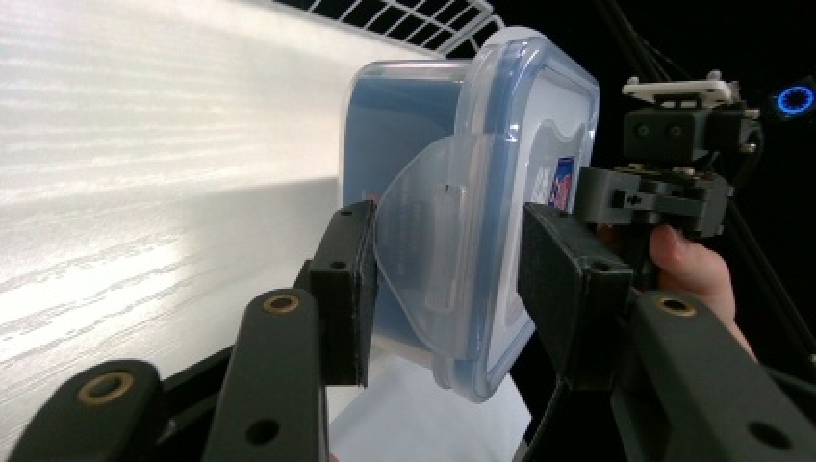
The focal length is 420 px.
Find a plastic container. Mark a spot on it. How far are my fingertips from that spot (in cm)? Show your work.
Where the fingertips would meet: at (445, 238), depth ≈ 11.2 cm
Plastic container: at (468, 135), depth ≈ 9.7 cm
Forward = object depth - fingertip depth = 9.7 - 11.2 = -1.5 cm
Right of the fingertips ≈ 0.4 cm
Down from the fingertips ≈ -2.4 cm
Distance = √(forward² + right² + down²) = √((-1.5)² + 0.4² + (-2.4)²) = 2.9 cm
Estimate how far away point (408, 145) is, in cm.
11.4
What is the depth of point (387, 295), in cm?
12.8
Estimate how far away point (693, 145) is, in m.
0.23
